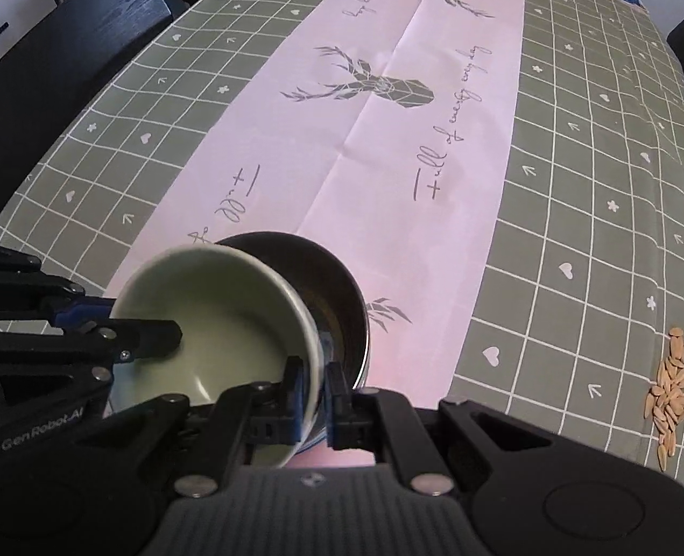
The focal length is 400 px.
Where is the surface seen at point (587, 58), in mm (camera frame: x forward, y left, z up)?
(437, -360, 311)

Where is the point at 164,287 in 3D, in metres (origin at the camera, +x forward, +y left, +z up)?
(0.150, 0.070, -0.004)

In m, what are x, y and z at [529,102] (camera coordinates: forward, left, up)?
(0.392, -0.216, 0.197)

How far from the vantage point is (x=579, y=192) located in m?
0.34

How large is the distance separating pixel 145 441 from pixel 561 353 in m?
0.30

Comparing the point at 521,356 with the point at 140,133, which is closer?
the point at 521,356

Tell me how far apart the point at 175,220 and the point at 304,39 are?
0.29 meters

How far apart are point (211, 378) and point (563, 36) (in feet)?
2.08

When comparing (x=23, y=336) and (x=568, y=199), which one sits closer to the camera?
(x=23, y=336)

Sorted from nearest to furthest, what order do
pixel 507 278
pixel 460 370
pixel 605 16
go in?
pixel 460 370 < pixel 507 278 < pixel 605 16

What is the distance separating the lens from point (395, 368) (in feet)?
0.93

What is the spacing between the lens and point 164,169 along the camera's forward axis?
0.37 metres

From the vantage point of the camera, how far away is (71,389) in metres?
0.10

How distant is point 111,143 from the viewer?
0.39m

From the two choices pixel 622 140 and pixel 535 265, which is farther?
pixel 622 140

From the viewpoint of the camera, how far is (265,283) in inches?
5.51

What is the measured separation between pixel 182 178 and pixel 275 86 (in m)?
0.15

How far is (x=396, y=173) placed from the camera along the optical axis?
35.3 cm

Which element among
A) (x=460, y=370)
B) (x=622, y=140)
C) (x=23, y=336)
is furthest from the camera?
(x=622, y=140)

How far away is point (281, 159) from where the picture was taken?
36.5 cm

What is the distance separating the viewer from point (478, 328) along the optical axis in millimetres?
295

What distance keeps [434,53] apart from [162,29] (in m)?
0.43

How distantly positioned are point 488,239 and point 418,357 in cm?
11.8
